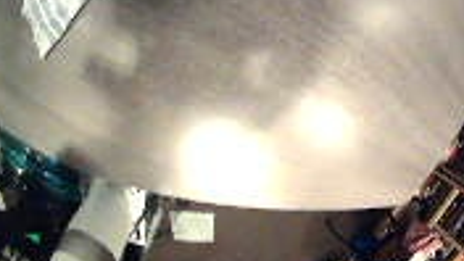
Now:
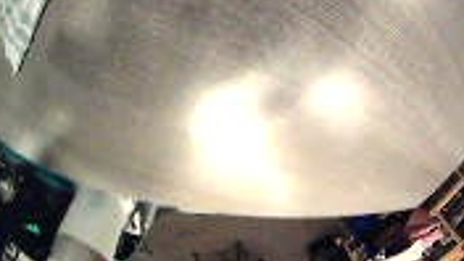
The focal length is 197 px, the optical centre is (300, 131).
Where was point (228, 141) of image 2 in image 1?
[236, 132]
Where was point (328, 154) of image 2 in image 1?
[316, 145]
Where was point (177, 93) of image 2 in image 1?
[200, 93]
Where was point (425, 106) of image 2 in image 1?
[394, 103]
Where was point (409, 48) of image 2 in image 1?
[372, 56]
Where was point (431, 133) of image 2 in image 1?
[404, 127]
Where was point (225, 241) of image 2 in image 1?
out of view
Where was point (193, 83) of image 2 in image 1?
[212, 85]
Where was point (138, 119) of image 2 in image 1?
[165, 114]
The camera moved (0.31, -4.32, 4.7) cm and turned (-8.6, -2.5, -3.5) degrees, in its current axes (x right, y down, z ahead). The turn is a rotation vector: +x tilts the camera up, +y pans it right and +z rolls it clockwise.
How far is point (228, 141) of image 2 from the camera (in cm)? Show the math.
Match in image 1: (236, 132)
Lens distortion: small
Without the rotation = (236, 132) rotated by (8.6, 2.5, 3.5) degrees = (246, 99)
Shift in y = 99 - 141 = -42 px
Pixels from centre = 99 - 131 = -32 px
Depth = (focal length · move down - pixels from centre · move ahead) / shift = (197 · (-4.32) - (-32) · 4.7) / (-42) = (-851.04 - (-150.4)) / (-42) = -700.64 / (-42) = 16.7 cm
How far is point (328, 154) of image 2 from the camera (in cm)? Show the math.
Match in image 1: (316, 145)
Lens distortion: small
Without the rotation = (316, 145) rotated by (8.6, 2.5, 3.5) degrees = (325, 117)
Shift in y = 117 - 154 = -37 px
Pixels from centre = 117 - 131 = -14 px
Depth = (focal length · move down - pixels from centre · move ahead) / shift = (197 · (-4.32) - (-14) · 4.7) / (-37) = (-851.04 - (-65.8)) / (-37) = -785.24 / (-37) = 21.2 cm
